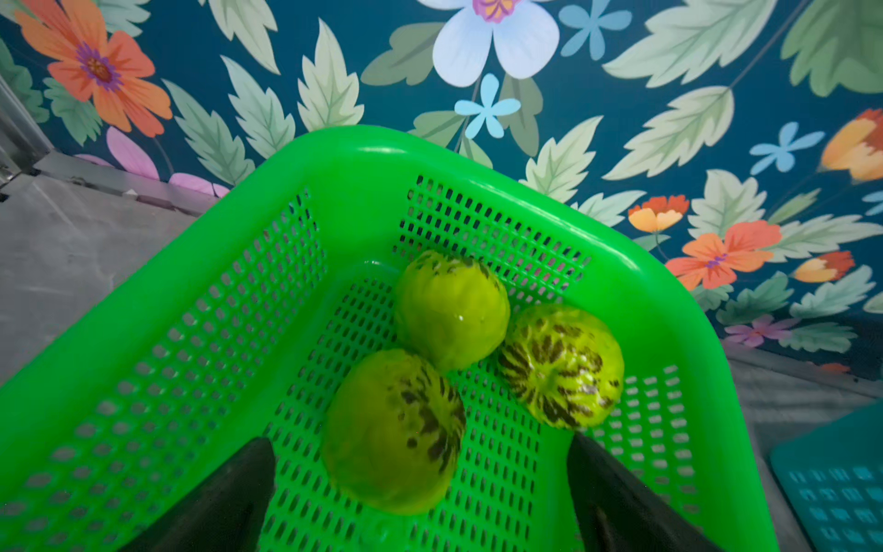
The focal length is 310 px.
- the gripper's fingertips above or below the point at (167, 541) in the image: above
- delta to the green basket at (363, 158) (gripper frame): left: 4.0 cm; up: 6.3 cm; forward: 14.3 cm
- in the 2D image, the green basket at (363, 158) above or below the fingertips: above
